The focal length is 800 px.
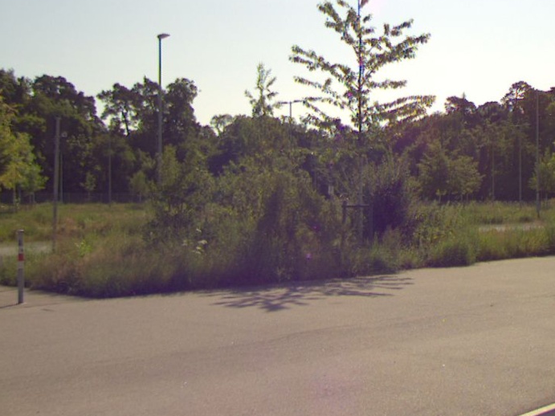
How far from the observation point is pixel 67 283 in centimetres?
1264

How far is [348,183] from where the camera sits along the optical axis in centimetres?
1875

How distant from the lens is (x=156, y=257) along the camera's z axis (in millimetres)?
12417

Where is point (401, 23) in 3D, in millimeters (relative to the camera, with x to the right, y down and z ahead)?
(2684, -3817, 16943)

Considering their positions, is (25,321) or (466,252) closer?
(25,321)

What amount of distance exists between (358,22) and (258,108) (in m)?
23.1

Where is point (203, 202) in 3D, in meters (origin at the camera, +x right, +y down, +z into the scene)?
(-1.38, -0.09, 15.02)

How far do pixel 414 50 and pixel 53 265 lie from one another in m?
8.08

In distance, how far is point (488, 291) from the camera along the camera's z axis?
1128 cm

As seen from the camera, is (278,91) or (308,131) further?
(278,91)

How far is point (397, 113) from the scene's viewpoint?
16.2 meters

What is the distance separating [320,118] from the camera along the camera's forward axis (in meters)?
17.2

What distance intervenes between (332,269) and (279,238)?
1.76 metres

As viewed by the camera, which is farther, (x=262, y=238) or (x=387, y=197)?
(x=387, y=197)

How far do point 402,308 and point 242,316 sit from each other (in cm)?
197

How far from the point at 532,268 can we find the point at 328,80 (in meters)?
5.43

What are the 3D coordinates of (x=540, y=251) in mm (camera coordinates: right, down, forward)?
(6403, 1035, 19141)

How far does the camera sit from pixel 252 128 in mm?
39175

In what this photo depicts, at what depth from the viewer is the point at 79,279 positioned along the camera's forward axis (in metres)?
12.3

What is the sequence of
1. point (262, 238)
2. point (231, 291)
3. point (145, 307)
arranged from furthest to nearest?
1. point (262, 238)
2. point (231, 291)
3. point (145, 307)

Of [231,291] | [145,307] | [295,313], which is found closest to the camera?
[295,313]

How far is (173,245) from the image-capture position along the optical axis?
41.8 ft

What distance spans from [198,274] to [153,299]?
164 centimetres
